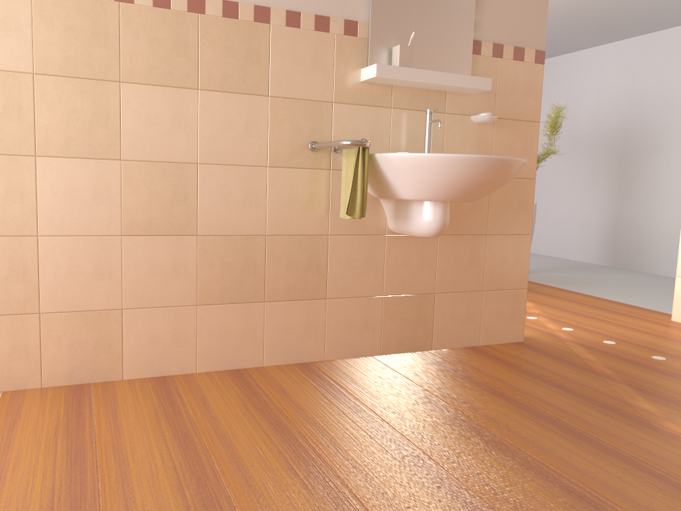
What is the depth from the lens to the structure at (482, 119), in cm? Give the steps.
Edge pixels: (471, 119), (497, 117)
True span parallel to the image plane ≈ 11.7 cm
Apparent span = √((497 - 471)² + (119 - 117)²) = 26 px
Focal length ≈ 590 px
Distance = focal length · true span / apparent span = 590 · 11.7 / 26 = 265.5 cm
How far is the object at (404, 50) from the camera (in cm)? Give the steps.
Edge pixels: (413, 31), (409, 67)
True span parallel to the image plane ≈ 14.5 cm
Apparent span = √((413 - 409)² + (67 - 31)²) = 36 px
Distance = focal length · true span / apparent span = 590 · 14.5 / 36 = 237.6 cm
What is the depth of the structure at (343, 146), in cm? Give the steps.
Edge pixels: (309, 147), (370, 144)
True span parallel to the image plane ≈ 23.2 cm
Apparent span = √((370 - 309)² + (147 - 144)²) = 61 px
Distance = focal length · true span / apparent span = 590 · 23.2 / 61 = 224.4 cm
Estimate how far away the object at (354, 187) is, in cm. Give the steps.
Edge pixels: (356, 147), (353, 218)
True span parallel to the image plane ≈ 27.2 cm
Apparent span = √((356 - 353)² + (218 - 147)²) = 71 px
Distance = focal length · true span / apparent span = 590 · 27.2 / 71 = 226.0 cm
